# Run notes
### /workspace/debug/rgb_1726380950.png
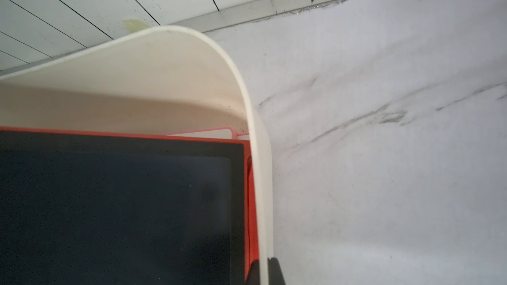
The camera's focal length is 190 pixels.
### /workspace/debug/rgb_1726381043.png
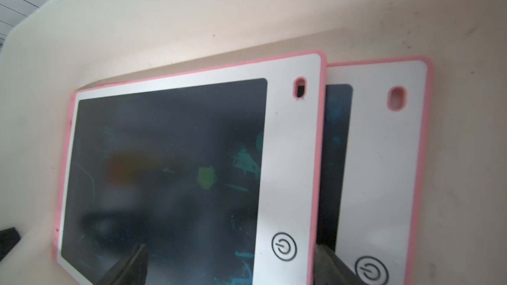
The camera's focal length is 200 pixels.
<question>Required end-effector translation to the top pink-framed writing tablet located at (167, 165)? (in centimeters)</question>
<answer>Roughly 4.5 cm to the left, 1.0 cm up and 5.8 cm forward.</answer>
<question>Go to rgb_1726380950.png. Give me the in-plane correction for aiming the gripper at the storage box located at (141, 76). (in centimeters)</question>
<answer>6.7 cm to the left and 8.0 cm up.</answer>
